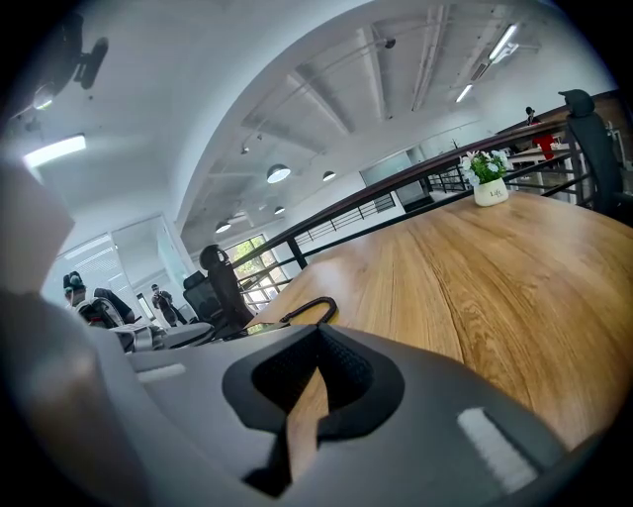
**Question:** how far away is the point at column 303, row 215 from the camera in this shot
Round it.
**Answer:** Roughly 5.6 m.

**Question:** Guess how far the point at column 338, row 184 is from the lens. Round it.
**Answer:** I'd say 4.8 m.

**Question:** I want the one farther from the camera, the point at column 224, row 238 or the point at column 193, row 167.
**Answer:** Probably the point at column 224, row 238.

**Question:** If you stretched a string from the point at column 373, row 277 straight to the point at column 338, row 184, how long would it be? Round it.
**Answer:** About 5.0 m apart.

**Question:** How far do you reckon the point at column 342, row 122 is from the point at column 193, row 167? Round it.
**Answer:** Just about 4.0 m.

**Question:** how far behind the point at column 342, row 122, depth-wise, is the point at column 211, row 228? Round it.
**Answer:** That's about 0.7 m.

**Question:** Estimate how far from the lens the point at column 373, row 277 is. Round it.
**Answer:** The depth is 0.4 m.

